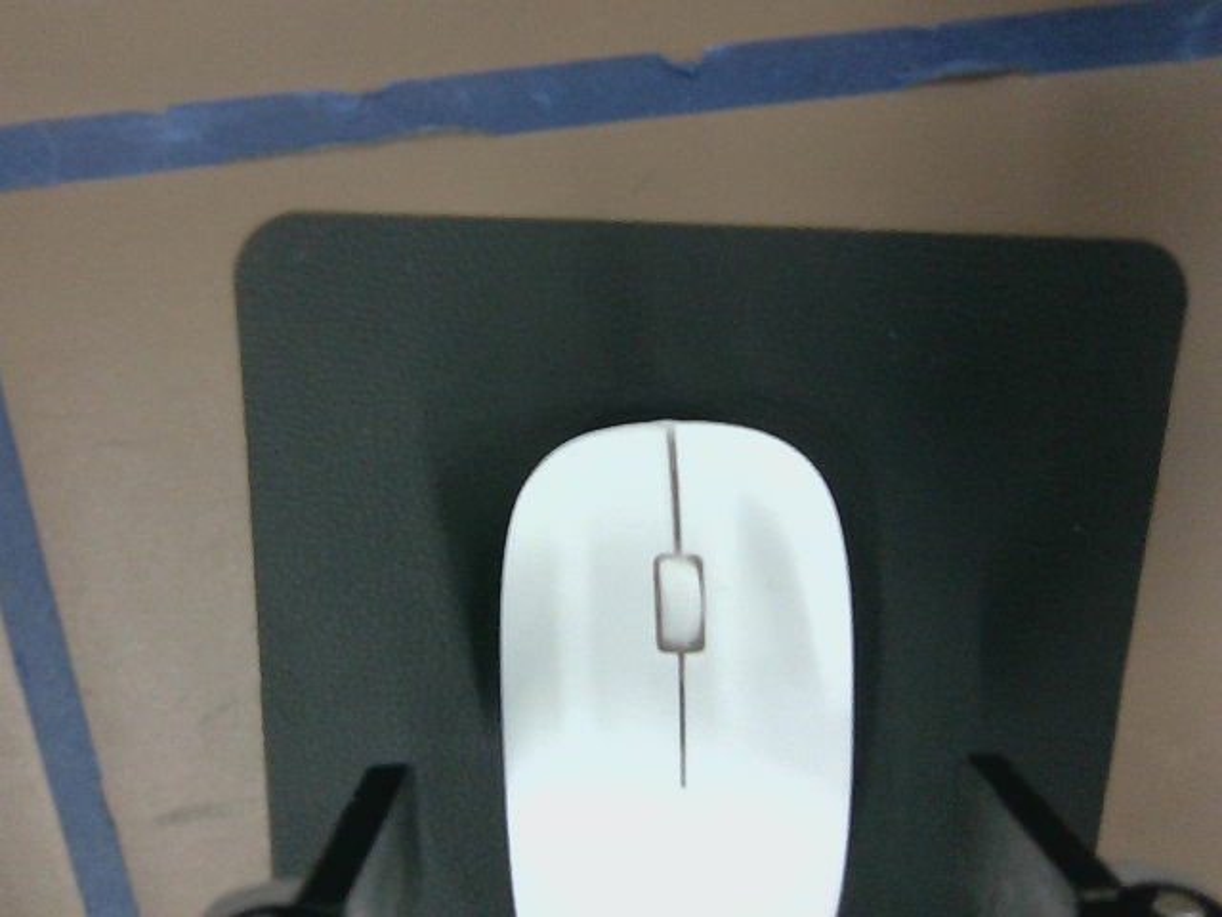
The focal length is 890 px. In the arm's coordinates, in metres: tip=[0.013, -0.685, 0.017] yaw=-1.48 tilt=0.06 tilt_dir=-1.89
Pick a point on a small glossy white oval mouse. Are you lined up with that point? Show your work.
Small glossy white oval mouse: at (674, 648)
Where the gripper would land: (681, 780)
Gap right in the image ≈ -0.002 m
Gap up in the image ≈ 0.027 m
Image right, in the arm's axes = (cos(yaw), sin(yaw)) = (cos(-1.48), sin(-1.48)) = (0.091, -0.996)
Image up, in the arm's axes = (-sin(yaw), cos(yaw)) = (0.996, 0.091)
Move = gap right × image right + gap up × image up = -0.002 × (0.091, -0.996) + 0.027 × (0.996, 0.091) = (0.027, 0.004) m
Target = tip + move = (0.013, -0.685) + (0.027, 0.004) = (0.040, -0.681) m
Length of the move = √(0.027² + 0.004²) = 0.027 m
Lined up (within 0.02 m)? 0.027 ≥ 0.02, so no
